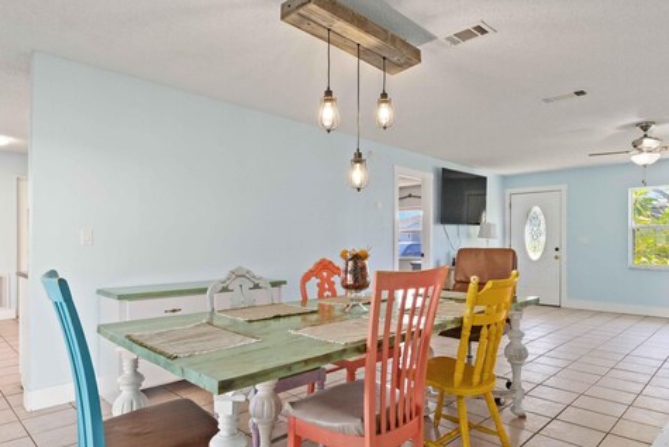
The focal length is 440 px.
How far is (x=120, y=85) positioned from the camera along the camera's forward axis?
3282mm

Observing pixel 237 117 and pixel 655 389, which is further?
pixel 237 117

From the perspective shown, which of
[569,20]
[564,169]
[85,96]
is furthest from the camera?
[564,169]

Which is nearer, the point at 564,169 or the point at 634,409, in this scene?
the point at 634,409

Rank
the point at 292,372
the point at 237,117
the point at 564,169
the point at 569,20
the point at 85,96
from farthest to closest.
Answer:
1. the point at 564,169
2. the point at 237,117
3. the point at 85,96
4. the point at 569,20
5. the point at 292,372

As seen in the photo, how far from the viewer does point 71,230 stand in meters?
3.00

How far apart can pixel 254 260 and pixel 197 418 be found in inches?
101

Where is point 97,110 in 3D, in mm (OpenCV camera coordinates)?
(-1690, -796, 3162)

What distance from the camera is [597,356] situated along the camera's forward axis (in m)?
4.15

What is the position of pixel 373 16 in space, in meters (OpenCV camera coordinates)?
(0.21, -1.10, 2.42)

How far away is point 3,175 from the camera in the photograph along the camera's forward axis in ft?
19.5

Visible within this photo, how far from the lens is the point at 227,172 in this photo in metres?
3.92

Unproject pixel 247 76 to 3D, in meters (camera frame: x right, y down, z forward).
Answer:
(-0.65, -1.07, 3.30)

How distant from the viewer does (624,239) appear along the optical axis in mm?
6655

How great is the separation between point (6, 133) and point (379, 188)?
437 centimetres

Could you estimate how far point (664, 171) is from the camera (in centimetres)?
638

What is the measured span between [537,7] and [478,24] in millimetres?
297

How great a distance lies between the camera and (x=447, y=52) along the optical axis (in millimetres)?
2854

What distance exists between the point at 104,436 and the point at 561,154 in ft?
20.3

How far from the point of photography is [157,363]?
1.46 meters

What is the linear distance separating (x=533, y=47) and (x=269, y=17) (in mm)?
1610

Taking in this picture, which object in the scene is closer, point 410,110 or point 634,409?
point 634,409

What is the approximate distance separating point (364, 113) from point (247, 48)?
1674 millimetres
